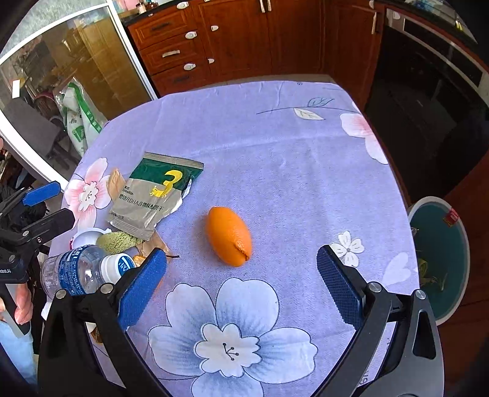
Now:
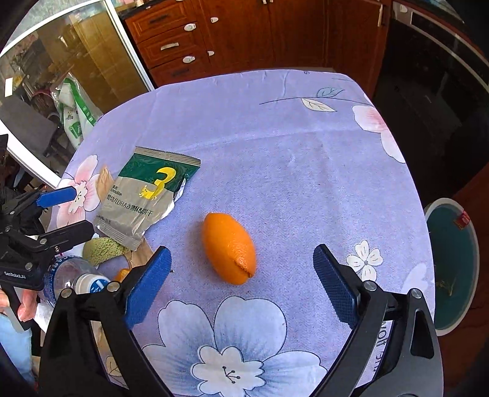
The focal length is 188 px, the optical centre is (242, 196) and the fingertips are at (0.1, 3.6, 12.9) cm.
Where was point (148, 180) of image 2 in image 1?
[157, 181]
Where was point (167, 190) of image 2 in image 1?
[176, 189]
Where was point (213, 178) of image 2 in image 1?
[215, 179]
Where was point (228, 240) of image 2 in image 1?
[228, 230]
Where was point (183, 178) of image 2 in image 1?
[189, 179]
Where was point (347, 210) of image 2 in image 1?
[331, 205]
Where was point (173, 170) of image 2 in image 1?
[180, 172]
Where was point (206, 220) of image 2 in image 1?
[210, 214]
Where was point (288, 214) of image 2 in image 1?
[279, 209]
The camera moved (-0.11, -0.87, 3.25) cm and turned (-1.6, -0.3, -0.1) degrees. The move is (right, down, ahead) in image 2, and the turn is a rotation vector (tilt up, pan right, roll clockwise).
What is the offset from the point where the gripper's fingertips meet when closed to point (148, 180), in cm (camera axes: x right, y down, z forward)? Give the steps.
Same point in image 1: (157, 181)
Lens distortion: too large to triangulate
Estimated depth: about 19.9 cm
Right of the camera: about -10.8 cm
Down from the camera: about -1.9 cm
Offset = (right, down, depth) - fingertips = (-10.8, -1.9, 19.9) - (0.1, 3.6, 12.9) = (-10.9, -5.5, 7.0) cm
If I closed now, would that point be between the fingertips? no
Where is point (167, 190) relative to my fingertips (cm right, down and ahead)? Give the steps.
Same point in image 1: (176, 189)
Lens distortion: small
With the camera's turn undone = (176, 189) rotated by (1.6, 0.3, 0.1) degrees = (177, 184)
Parallax in x = 177 - 167 = 10 px
Pixels from centre = 177 - 242 = -65 px
Depth = (focal length * move right - pixels from centre * move ahead) / parallax = (188 * (-0.11) - (-65) * 3.25) / 10 = (-20.68 - (-211.25)) / 10 = 190.57 / 10 = 19.1 cm
Right of the camera: about -7.9 cm
Down from the camera: about -0.6 cm
Offset = (right, down, depth) - fingertips = (-7.9, -0.6, 19.1) - (0.1, 3.6, 12.9) = (-8.0, -4.2, 6.2) cm
If I closed now, would that point be between the fingertips? no
